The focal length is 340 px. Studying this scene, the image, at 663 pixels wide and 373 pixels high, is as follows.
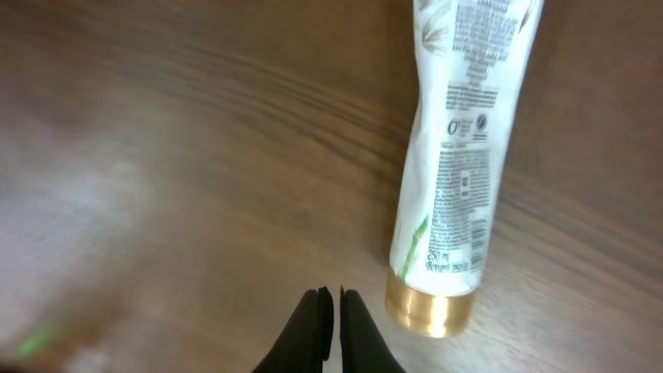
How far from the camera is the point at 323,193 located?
21.5 cm

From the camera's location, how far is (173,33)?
19.7cm

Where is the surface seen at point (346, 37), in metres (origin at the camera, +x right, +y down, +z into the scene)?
(0.010, -0.082, 0.186)

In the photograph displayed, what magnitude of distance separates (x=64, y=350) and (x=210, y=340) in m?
0.14

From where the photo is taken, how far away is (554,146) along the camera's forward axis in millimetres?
187

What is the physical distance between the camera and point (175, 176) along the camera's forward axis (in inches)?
8.90

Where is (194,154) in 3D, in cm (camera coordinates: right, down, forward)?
(-8.8, -2.0, 21.9)

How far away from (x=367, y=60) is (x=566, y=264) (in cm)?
17.4

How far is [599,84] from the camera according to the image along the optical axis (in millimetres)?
175

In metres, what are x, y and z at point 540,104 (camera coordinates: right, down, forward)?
(0.116, -0.044, 0.182)

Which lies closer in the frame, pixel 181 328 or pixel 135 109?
pixel 135 109

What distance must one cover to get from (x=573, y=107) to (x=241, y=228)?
0.21 meters

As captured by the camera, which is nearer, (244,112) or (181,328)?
(244,112)

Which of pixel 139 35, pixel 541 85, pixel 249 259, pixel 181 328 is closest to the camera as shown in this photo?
pixel 541 85

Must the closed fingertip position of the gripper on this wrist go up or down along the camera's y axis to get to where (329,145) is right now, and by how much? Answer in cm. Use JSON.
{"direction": "up", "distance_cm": 5.9}

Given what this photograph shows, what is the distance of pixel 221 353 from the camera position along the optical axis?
0.27 meters

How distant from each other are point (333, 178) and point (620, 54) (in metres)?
0.16

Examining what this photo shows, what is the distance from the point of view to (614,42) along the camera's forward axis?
0.554ft

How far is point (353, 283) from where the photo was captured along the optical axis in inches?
9.13

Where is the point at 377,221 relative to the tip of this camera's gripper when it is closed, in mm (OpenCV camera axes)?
(32, -12, 121)

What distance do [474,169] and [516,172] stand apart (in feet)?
0.15

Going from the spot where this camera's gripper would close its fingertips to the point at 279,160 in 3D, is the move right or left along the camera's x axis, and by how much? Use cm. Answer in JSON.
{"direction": "left", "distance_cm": 3.1}

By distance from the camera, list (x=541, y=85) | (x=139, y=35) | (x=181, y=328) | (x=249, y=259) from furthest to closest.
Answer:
(x=181, y=328)
(x=249, y=259)
(x=139, y=35)
(x=541, y=85)

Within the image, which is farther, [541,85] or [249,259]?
[249,259]

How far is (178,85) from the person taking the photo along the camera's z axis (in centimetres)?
20.7

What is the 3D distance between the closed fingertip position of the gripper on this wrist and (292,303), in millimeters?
160

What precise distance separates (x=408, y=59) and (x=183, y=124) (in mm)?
143
